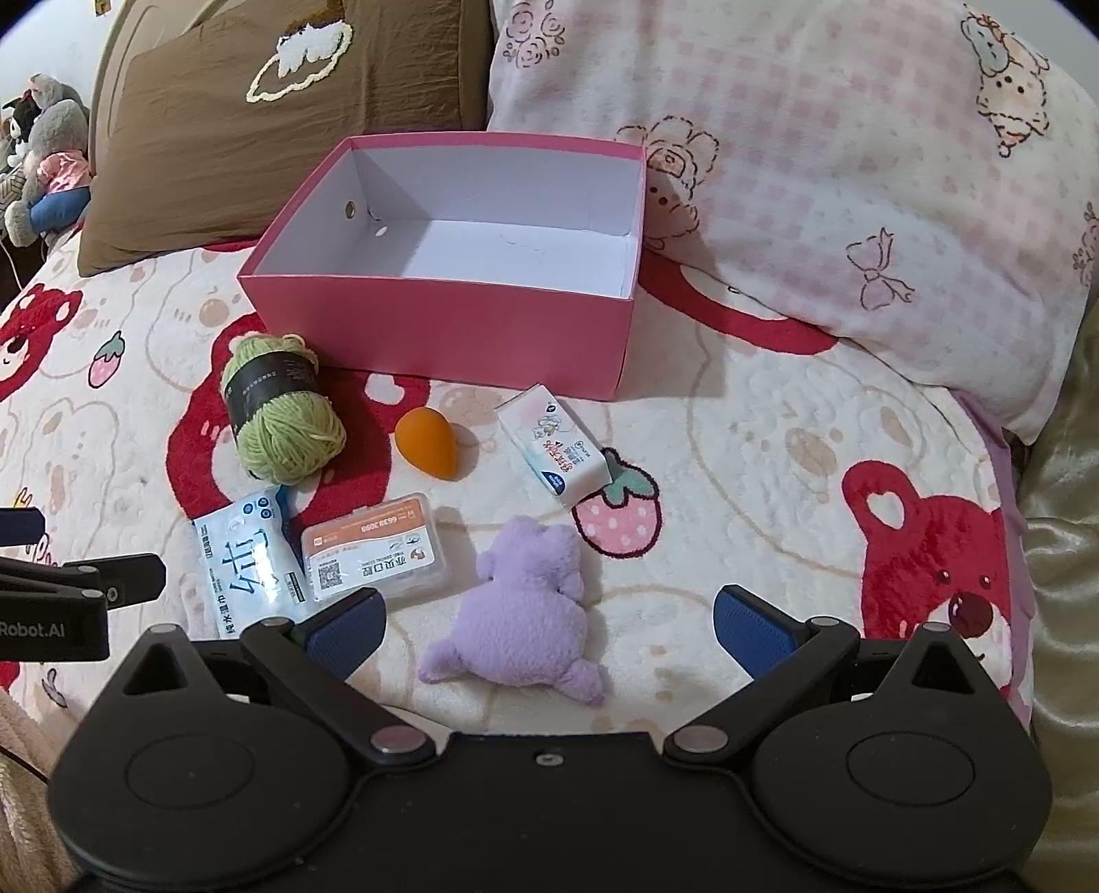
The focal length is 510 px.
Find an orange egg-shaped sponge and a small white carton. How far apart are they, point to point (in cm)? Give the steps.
Orange egg-shaped sponge: at (430, 440), depth ~ 33.5 cm
Small white carton: at (557, 444), depth ~ 34.1 cm
Difference in the image plane ~ 8.5 cm
Depth difference = 34.1 - 33.5 = 0.6 cm
Straight-line distance = sqrt(difference in the image plane**2 + depth difference**2) = sqrt(8.5**2 + 0.6**2) = 8.5 cm
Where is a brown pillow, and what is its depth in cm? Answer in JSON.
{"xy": [262, 110], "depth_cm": 37.9}
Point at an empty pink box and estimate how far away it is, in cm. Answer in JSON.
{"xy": [440, 330], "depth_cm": 33.2}
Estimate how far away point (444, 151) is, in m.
0.391
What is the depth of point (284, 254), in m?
0.348
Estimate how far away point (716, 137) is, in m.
0.346
